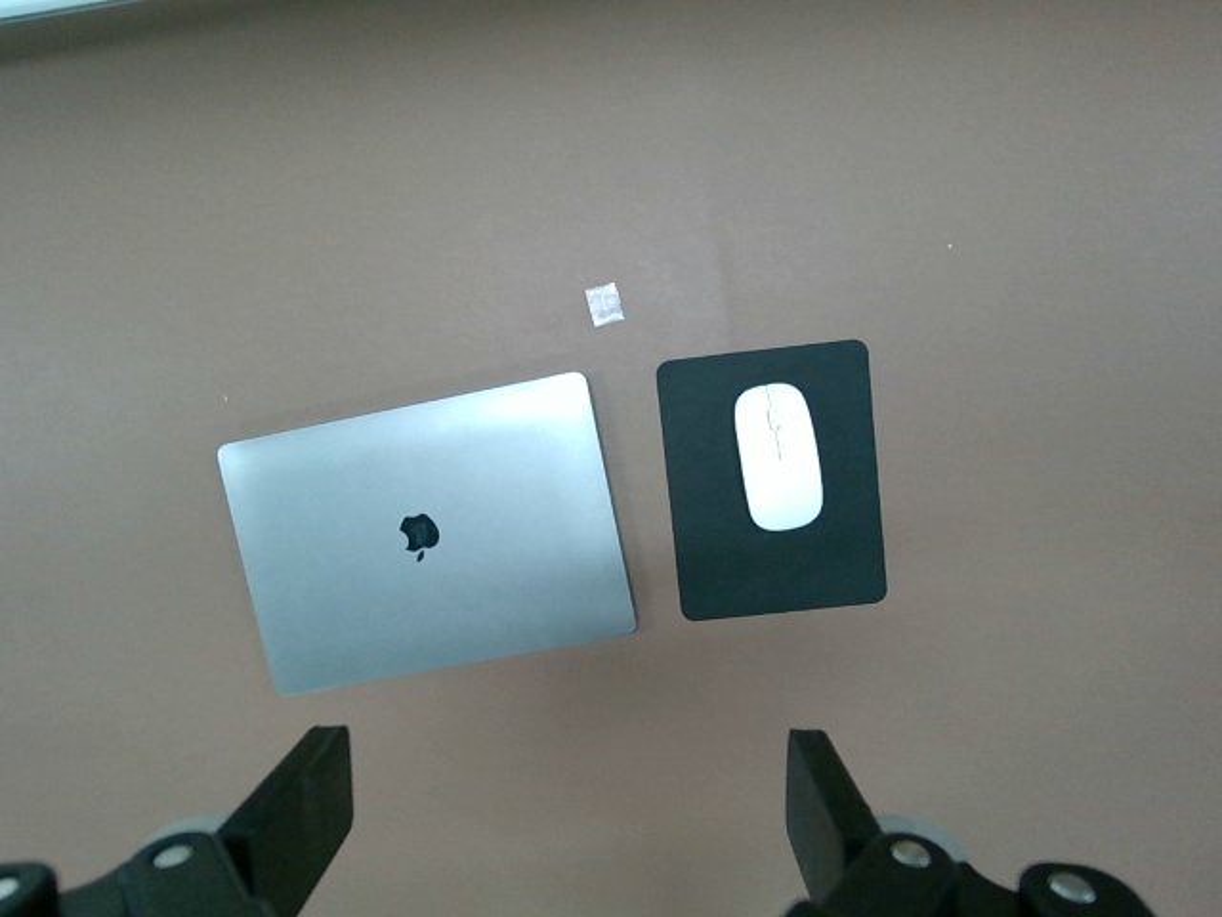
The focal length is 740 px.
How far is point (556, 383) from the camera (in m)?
0.571
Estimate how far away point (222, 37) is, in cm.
56.6
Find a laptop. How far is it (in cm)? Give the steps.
Pixel: (440, 533)
Endpoints: (247, 575), (610, 500)
Size in pixels = √((610 − 247)² + (575 − 500)²) = 371 px
True size ≈ 30.1 cm
Depth = focal length × true size / size in pixels = 740 × 30.1 / 371 = 60.0 cm
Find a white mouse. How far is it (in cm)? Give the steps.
Pixel: (778, 449)
Endpoints: (767, 384), (791, 527)
Size in pixels = √((791 − 767)² + (527 − 384)²) = 145 px
True size ≈ 11.4 cm
Depth = focal length × true size / size in pixels = 740 × 11.4 / 145 = 58.2 cm
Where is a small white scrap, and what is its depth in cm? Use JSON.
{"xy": [604, 297], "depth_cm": 57.2}
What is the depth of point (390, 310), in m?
0.580
